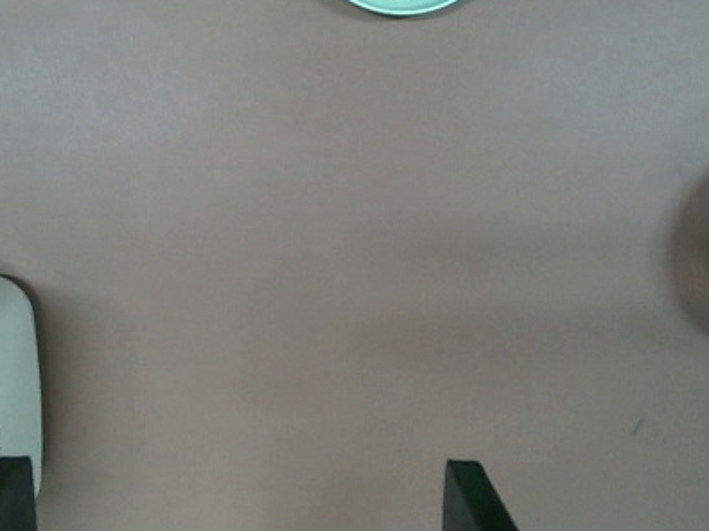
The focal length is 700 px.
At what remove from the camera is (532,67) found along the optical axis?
0.673 metres

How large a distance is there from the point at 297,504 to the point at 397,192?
0.334 m

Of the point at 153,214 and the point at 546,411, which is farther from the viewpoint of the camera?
the point at 546,411

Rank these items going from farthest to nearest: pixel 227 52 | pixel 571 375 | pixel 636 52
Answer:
pixel 571 375 > pixel 636 52 > pixel 227 52

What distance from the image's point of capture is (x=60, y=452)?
68.4 cm

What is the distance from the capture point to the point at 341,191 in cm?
67.2

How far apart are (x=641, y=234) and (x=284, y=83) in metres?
0.379

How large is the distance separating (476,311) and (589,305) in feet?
0.371

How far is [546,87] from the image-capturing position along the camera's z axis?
2.221 feet

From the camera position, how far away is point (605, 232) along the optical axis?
2.319 feet

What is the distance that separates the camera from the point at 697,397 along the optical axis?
2.448ft

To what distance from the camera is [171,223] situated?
659 mm

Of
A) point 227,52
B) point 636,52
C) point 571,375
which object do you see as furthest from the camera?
point 571,375

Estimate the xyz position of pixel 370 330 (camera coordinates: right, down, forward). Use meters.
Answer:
(0.014, 0.064, 0.697)

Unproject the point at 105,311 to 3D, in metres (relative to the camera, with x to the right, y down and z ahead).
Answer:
(-0.246, 0.045, 0.666)

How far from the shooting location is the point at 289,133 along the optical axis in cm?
65.7

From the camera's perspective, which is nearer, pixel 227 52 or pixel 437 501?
pixel 227 52

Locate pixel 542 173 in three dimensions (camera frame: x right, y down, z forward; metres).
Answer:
(0.180, -0.090, 0.691)

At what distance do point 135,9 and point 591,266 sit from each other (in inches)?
19.85

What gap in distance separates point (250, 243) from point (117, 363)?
0.590ft

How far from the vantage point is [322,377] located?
27.57 inches

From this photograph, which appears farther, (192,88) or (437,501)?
(437,501)

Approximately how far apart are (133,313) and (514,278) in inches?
14.81
